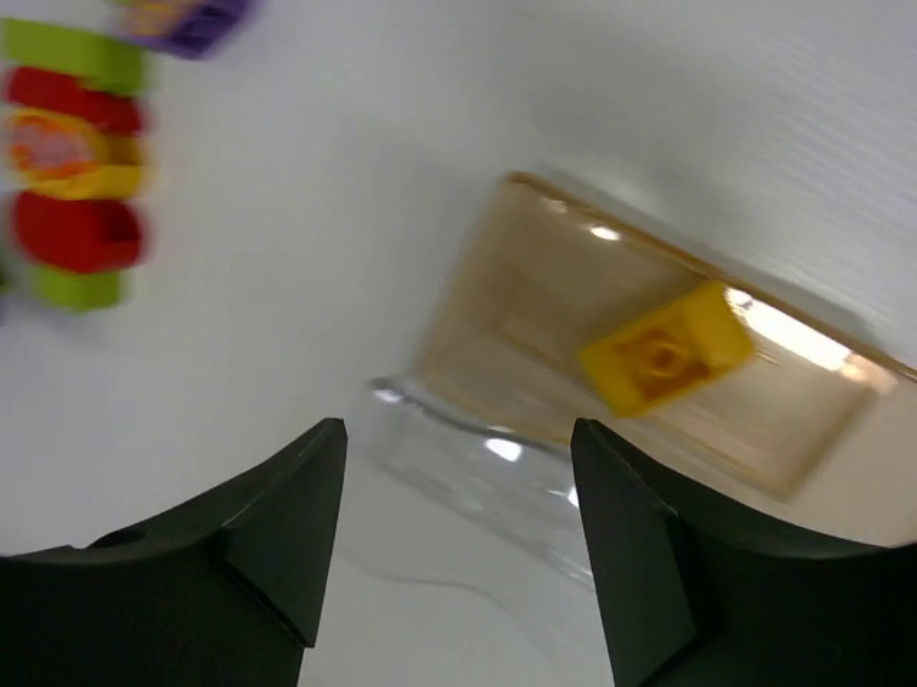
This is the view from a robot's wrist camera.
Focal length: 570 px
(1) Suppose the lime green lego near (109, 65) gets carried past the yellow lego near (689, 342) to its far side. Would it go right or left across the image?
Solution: right
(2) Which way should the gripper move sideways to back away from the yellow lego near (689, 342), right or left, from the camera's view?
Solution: left
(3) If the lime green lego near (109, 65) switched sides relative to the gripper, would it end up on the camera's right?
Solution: yes
